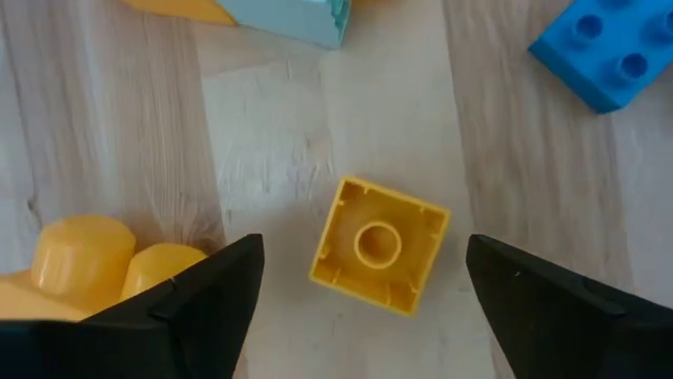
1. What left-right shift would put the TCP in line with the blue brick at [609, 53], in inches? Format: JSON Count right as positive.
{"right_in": 2.7}
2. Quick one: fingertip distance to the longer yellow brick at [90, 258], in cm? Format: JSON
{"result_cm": 8.8}
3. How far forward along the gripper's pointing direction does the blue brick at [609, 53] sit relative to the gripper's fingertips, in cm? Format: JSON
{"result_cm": 1.0}
